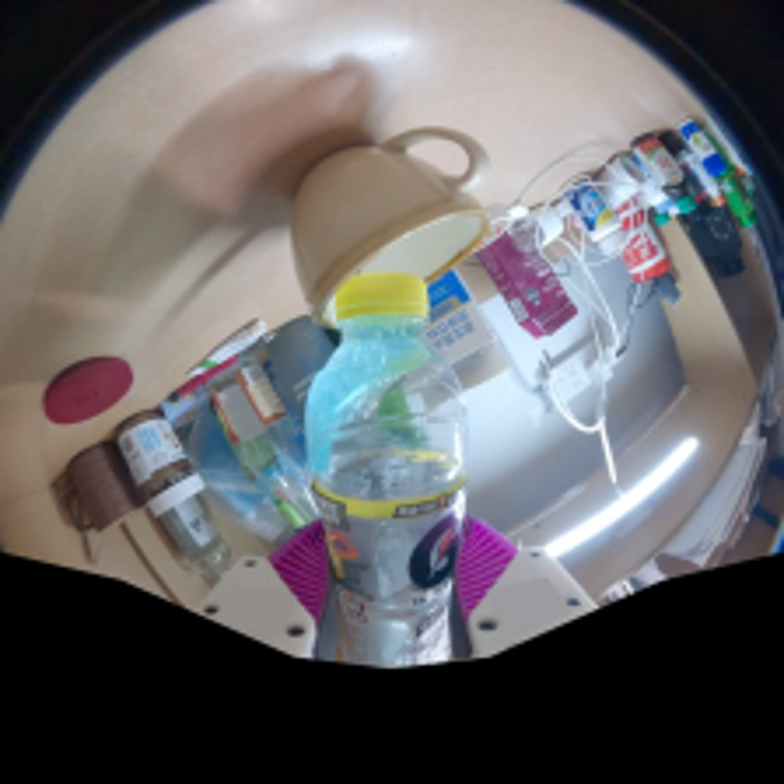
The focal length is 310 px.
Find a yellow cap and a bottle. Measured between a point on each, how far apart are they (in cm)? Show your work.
Yellow cap: at (372, 292), depth: about 9.7 cm
Bottle: at (386, 421), depth: about 8.9 cm
Difference in the image plane: about 4.2 cm
Depth difference = 9.7 - 8.9 = 0.8 cm
Distance = sqrt(difference in the image plane^2 + depth difference^2) = sqrt(4.2^2 + 0.8^2) = 4.3 cm
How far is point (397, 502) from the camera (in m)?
0.087
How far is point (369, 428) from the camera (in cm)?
9.0
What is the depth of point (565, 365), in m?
0.586
